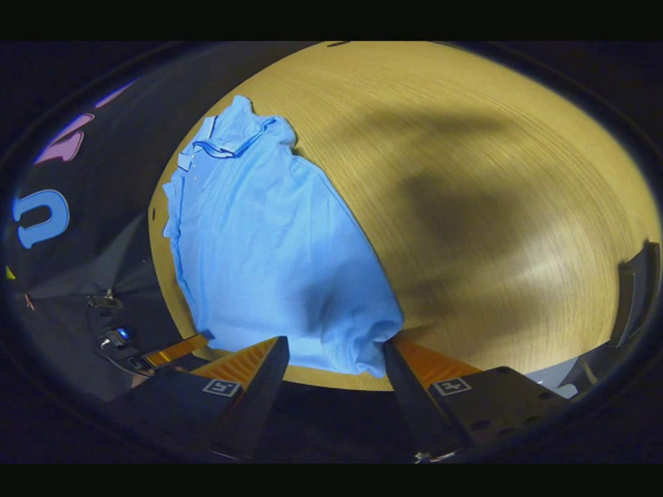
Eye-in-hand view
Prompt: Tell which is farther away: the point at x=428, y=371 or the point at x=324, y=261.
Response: the point at x=324, y=261

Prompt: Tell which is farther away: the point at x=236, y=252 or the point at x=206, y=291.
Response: the point at x=206, y=291

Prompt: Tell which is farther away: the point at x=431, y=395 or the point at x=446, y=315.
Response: the point at x=446, y=315

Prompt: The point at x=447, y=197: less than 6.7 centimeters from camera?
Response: no

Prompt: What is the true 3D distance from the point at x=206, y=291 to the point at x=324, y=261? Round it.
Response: 22 centimeters

